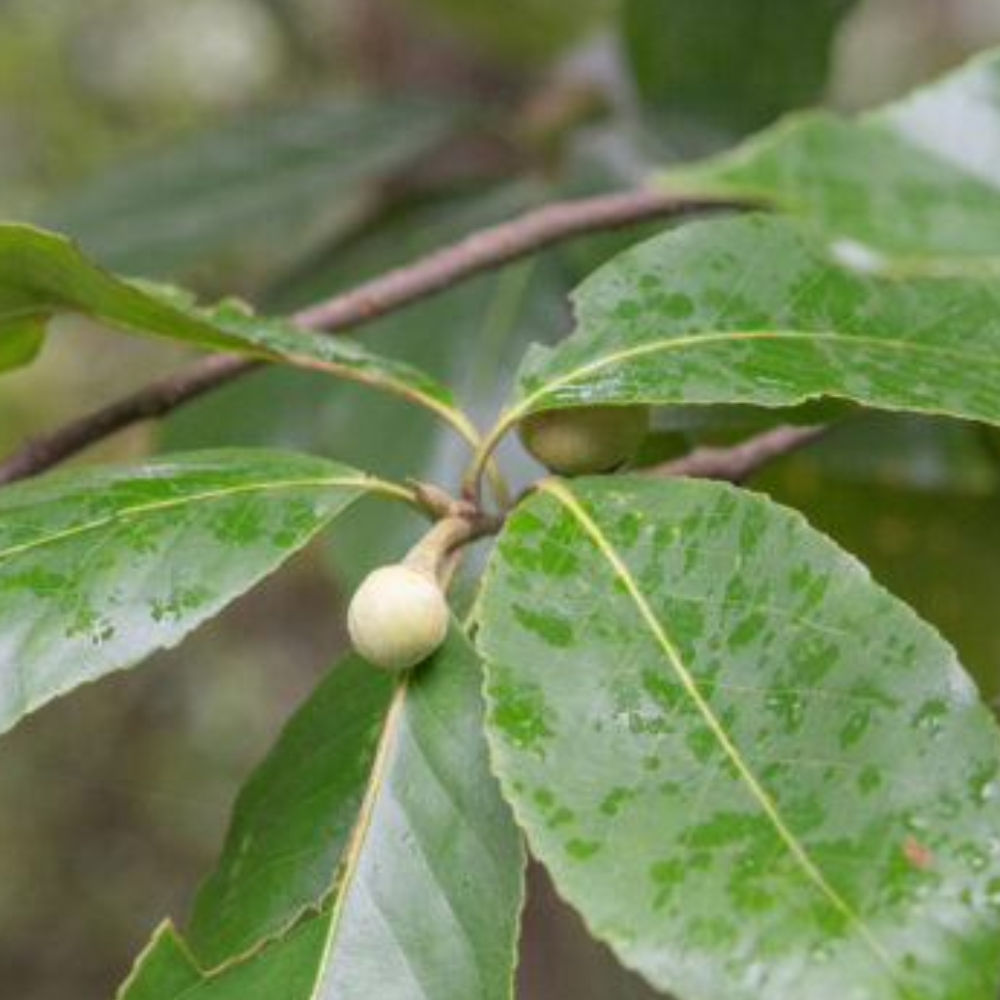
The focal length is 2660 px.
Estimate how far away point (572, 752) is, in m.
0.277
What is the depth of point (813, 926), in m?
0.263
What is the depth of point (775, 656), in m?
0.282
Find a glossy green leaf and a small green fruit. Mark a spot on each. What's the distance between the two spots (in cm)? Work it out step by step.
Glossy green leaf: pixel (876, 343), depth ≈ 31.1 cm
Small green fruit: pixel (584, 436), depth ≈ 31.6 cm
Offset across the image ≈ 3.6 cm
Depth offset = 31.6 - 31.1 = 0.5 cm
Straight-line distance = √(offset across the image² + depth offset²) = √(3.6² + 0.5²) = 3.6 cm
